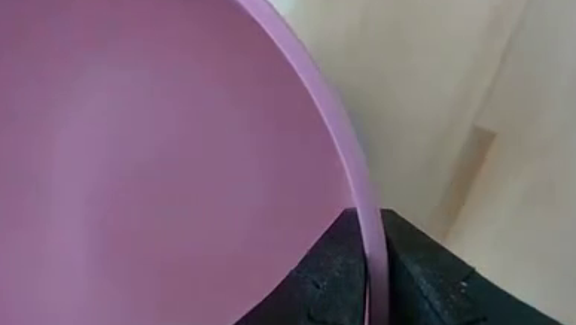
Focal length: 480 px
From the lens, the pink bowl at <69, 155> is about 148 mm away.
Looking through the camera, the spot at pixel <247, 291> is about 142 mm away.
The estimated depth of the spot at pixel <290, 209> from the camera is 128 mm.
